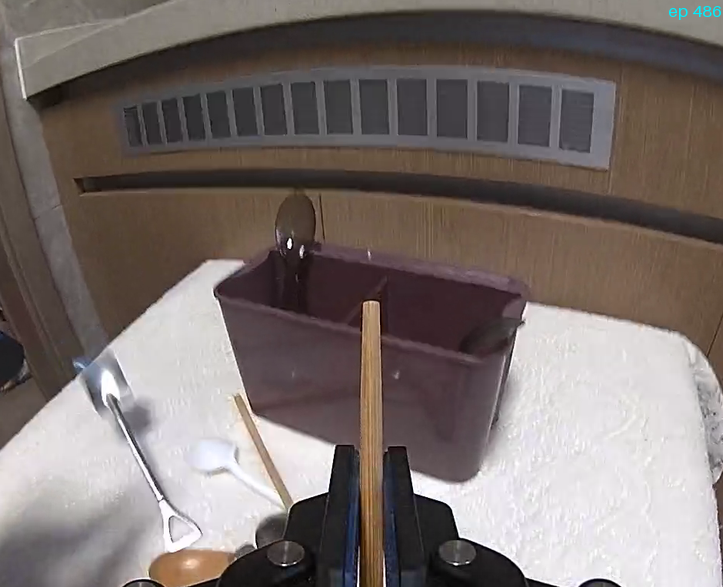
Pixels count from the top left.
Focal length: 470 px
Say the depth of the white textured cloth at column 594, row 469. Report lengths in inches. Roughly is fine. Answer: 11 inches
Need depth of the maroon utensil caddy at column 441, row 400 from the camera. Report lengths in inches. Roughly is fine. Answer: 10 inches
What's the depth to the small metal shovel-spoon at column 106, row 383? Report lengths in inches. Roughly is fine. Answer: 12 inches
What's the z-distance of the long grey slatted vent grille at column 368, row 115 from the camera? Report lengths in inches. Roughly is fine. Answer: 17 inches
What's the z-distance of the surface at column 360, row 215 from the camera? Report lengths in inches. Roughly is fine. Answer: 20 inches
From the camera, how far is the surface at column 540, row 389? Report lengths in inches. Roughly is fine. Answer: 14 inches
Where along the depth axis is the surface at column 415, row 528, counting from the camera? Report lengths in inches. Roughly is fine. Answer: 3 inches
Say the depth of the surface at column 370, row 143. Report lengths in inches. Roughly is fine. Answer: 18 inches
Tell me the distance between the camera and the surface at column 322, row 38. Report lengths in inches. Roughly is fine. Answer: 16 inches
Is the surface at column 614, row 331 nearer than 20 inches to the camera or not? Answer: Yes
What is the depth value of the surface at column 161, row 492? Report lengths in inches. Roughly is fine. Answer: 11 inches
